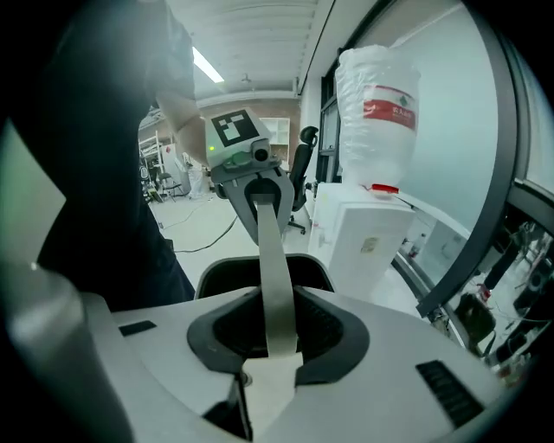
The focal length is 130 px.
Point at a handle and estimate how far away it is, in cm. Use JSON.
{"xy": [273, 286], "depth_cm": 10.0}
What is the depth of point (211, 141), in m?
0.143
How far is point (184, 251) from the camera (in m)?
1.357
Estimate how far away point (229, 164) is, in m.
0.167
